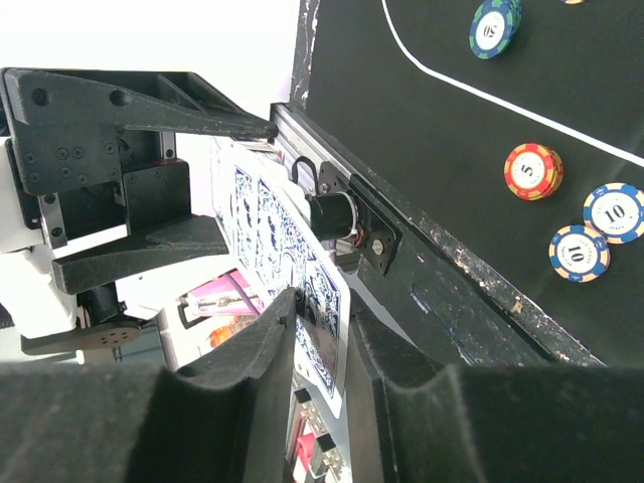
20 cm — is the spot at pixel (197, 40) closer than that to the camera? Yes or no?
no
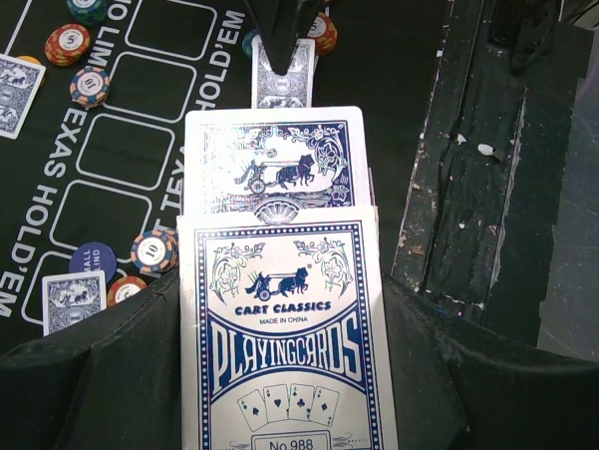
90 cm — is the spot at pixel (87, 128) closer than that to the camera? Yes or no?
yes
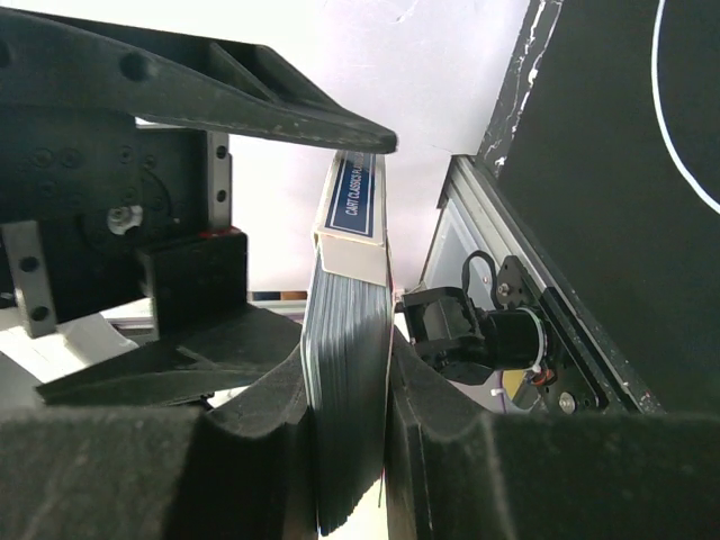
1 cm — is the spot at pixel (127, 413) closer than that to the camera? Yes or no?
no
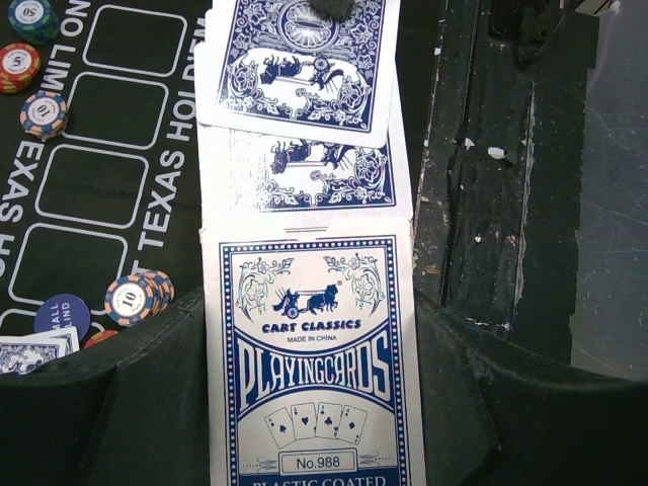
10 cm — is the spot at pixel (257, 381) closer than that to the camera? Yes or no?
yes
